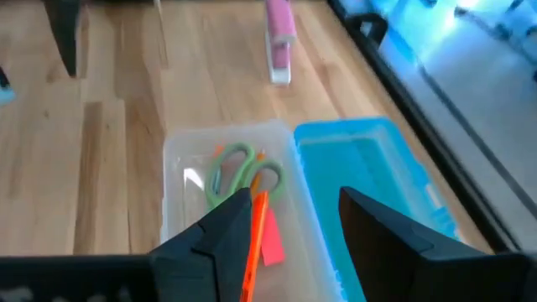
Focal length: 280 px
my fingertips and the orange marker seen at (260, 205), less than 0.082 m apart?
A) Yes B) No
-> B) No
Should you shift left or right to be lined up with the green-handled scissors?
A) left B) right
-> A) left
